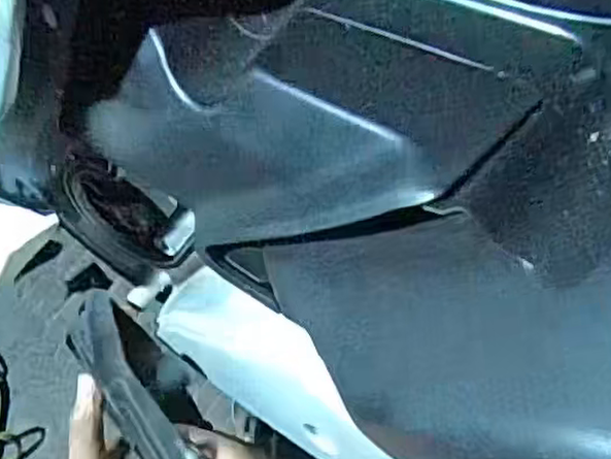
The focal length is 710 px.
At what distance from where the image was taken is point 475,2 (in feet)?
0.546

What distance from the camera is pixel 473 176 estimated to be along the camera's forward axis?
14.3cm

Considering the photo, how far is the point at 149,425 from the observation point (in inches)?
12.99

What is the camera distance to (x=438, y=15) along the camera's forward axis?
17.0 centimetres

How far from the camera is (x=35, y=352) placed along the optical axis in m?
0.662

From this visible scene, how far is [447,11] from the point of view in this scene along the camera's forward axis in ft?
0.554

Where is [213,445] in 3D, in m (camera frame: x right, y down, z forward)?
(-0.043, 0.102, 0.329)

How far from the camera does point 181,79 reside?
0.623 feet

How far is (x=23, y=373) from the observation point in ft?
2.140

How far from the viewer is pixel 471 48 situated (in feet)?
0.549
